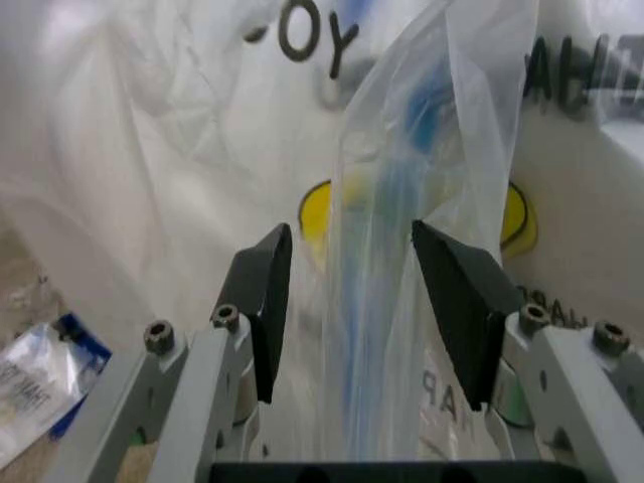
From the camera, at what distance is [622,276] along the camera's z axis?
0.211 metres

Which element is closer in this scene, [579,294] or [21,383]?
[579,294]

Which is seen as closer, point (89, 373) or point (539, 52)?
point (539, 52)

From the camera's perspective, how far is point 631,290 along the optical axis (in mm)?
209

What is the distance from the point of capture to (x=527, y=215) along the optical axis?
256 millimetres

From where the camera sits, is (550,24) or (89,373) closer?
(550,24)

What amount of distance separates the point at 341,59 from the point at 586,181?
7.45 inches

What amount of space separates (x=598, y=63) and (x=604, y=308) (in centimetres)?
12.4

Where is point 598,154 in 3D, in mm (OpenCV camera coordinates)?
(176, -42, 203)

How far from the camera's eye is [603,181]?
206 mm

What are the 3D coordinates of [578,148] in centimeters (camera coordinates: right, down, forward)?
(17.1, -4.6, 21.2)

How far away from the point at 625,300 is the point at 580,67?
11.8 centimetres

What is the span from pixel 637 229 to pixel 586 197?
3.0 cm

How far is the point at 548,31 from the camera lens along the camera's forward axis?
0.685 ft

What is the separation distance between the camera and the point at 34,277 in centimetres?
110.1

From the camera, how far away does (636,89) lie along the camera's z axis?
18.2cm

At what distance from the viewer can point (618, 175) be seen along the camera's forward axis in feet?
0.650
